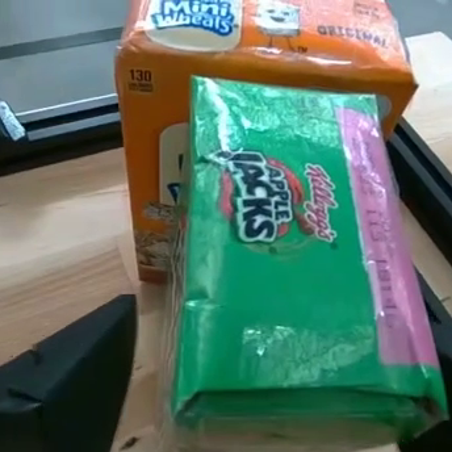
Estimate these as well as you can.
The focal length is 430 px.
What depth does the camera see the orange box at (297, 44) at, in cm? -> ~9.8cm
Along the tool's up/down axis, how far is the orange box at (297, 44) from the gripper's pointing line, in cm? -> up 6.3cm
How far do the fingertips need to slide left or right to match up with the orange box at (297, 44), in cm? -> right 1.0cm
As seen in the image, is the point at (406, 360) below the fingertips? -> yes
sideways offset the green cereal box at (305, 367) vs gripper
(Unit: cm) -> right 0.3cm
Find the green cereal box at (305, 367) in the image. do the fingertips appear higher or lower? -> higher
